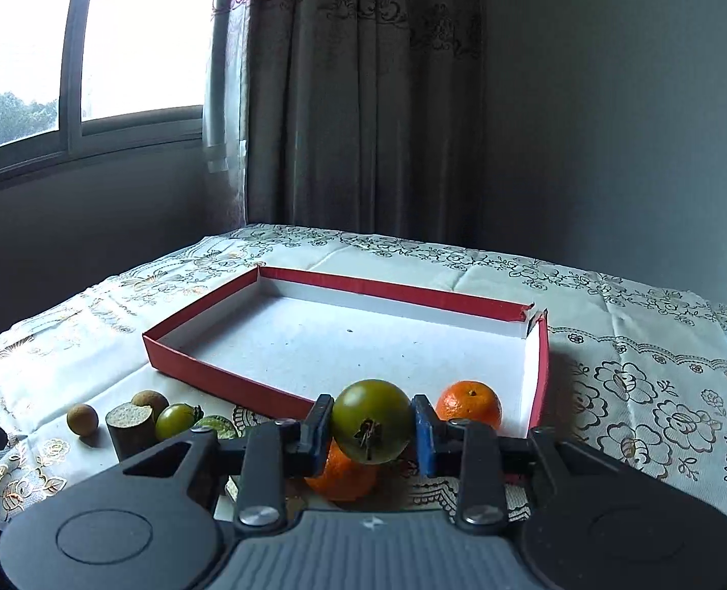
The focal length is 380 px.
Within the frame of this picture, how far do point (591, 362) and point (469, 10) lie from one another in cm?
130.5

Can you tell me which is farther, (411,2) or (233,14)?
(411,2)

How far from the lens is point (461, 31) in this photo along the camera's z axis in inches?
41.57

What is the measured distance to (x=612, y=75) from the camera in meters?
0.832

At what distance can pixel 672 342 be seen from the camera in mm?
341

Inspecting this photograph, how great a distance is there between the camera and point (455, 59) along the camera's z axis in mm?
1080

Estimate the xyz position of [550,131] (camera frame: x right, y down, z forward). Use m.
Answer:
(0.596, -0.532, 1.039)

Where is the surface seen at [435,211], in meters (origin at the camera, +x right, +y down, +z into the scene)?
(0.238, -0.279, 1.228)

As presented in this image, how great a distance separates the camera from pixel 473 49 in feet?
3.604

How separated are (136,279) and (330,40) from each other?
704mm

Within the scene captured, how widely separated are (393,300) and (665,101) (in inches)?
42.15

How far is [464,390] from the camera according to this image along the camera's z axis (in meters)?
0.232

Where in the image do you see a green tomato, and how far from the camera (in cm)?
(373, 419), 11.5 cm

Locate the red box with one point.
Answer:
[536,375]

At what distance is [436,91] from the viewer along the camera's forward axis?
3.553ft

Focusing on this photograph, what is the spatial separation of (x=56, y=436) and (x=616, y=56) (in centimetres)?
144.0

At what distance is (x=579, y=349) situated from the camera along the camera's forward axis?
339 millimetres

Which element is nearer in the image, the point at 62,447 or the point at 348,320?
the point at 62,447

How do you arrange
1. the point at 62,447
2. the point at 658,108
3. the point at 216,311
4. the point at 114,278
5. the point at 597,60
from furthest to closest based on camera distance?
the point at 597,60 > the point at 658,108 > the point at 114,278 > the point at 216,311 > the point at 62,447
